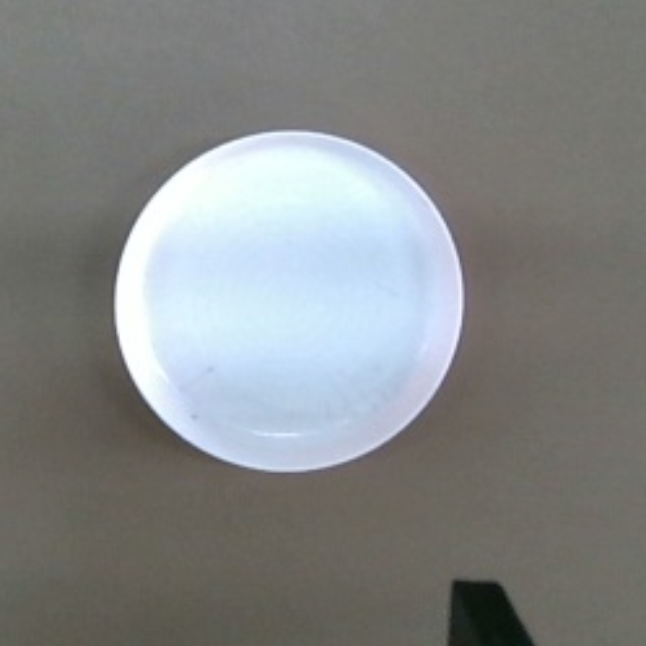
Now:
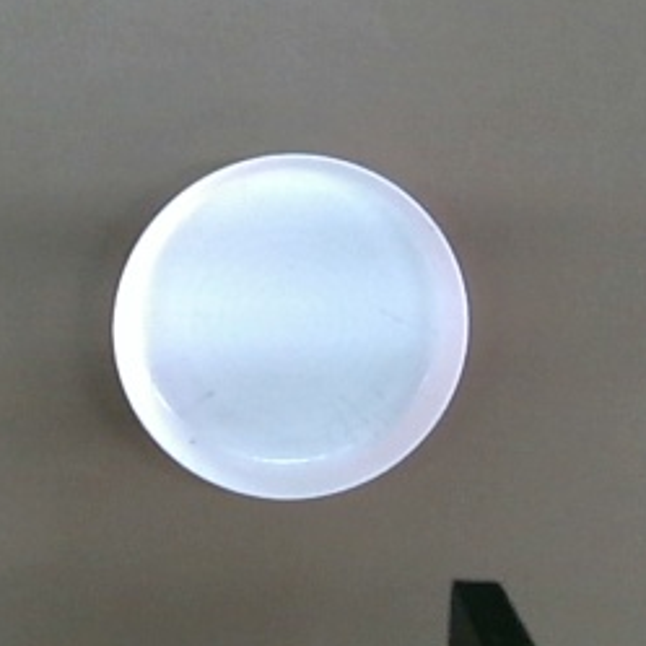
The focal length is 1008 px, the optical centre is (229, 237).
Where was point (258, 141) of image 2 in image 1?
[256, 119]
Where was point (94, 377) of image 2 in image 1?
[98, 356]
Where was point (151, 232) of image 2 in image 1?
[152, 207]
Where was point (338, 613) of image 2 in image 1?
[339, 587]
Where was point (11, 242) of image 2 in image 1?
[15, 221]
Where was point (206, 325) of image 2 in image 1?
[206, 301]
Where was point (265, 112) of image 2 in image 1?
[262, 92]
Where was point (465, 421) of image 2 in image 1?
[463, 395]
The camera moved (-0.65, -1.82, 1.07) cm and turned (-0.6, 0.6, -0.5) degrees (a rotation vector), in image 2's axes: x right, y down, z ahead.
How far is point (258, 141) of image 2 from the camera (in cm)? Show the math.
Same point in image 1: (256, 119)
Lens distortion: small
Corrected for the turn = (256, 119) rotated by (0.6, -0.6, 0.5) degrees = (247, 109)
Disparity in y = 109 - 141 = -32 px
Pixels from centre = 109 - 237 = -128 px
Depth = (focal length · move down - pixels from centre · move ahead) / disparity = (1008 · (-1.82) - (-128) · 1.07) / (-32) = (-1834.56 - (-136.96)) / (-32) = -1697.6 / (-32) = 53.0 cm
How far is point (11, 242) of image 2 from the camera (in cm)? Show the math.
Same point in image 1: (15, 221)
Lens distortion: small
Corrected for the turn = (15, 221) rotated by (0.6, -0.6, 0.5) degrees = (4, 208)
Disparity in y = 208 - 242 = -34 px
Pixels from centre = 208 - 237 = -29 px
Depth = (focal length · move down - pixels from centre · move ahead) / disparity = (1008 · (-1.82) - (-29) · 1.07) / (-34) = (-1834.56 - (-31.03)) / (-34) = -1803.53 / (-34) = 53.0 cm
